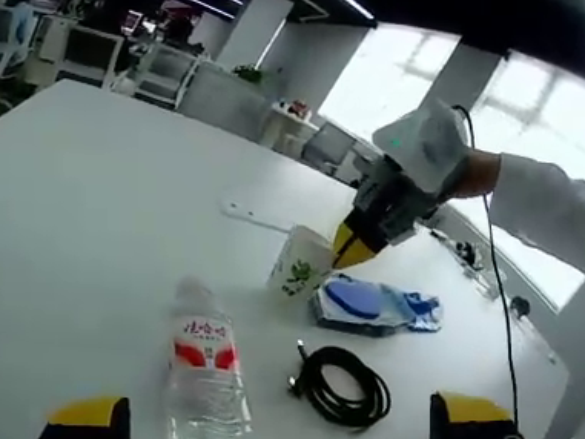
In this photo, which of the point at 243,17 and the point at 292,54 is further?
the point at 292,54

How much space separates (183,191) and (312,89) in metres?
4.981

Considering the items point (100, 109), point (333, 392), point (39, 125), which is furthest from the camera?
point (100, 109)

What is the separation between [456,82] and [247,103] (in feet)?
7.942

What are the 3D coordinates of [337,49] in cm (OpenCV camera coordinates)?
(74.0, -280.4, 477.7)

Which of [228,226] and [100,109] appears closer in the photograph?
[228,226]

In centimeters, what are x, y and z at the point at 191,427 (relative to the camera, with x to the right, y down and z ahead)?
(-6.3, 12.8, 16.4)

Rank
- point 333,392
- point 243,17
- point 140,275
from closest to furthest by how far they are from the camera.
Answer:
point 333,392 → point 140,275 → point 243,17

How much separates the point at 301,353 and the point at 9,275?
0.293m

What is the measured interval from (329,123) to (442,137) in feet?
10.696

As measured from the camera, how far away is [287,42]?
612.3cm

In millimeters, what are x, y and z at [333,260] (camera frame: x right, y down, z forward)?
(46, 44, 352)

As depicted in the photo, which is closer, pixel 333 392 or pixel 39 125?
pixel 333 392

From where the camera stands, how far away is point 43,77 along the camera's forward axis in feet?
7.145

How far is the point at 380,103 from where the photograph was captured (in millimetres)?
3774

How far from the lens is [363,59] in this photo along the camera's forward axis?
13.856 ft

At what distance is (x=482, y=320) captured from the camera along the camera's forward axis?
861 millimetres

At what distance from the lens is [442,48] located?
3142 millimetres

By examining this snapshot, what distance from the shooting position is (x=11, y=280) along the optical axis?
198 millimetres

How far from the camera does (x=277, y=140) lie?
3.627 m

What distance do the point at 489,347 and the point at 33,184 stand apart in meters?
0.998

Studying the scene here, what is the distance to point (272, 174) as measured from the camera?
35.03 inches

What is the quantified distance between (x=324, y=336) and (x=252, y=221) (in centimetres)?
24.9
